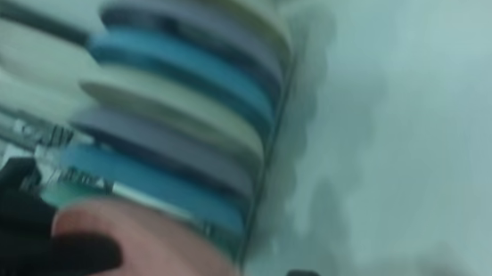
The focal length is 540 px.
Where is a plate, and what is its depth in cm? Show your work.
Pixel: (155, 52)
Opposite edges: (102, 34), (273, 113)
Size in the image = √((273 - 102)² + (113 - 34)²) = 188 px
Physical size ≈ 17.0 cm
Depth = focal length · physical size / size in the image = 540 · 17.0 / 188 = 48.8 cm
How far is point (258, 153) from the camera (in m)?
0.504
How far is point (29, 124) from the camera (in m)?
2.140
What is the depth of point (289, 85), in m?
0.563
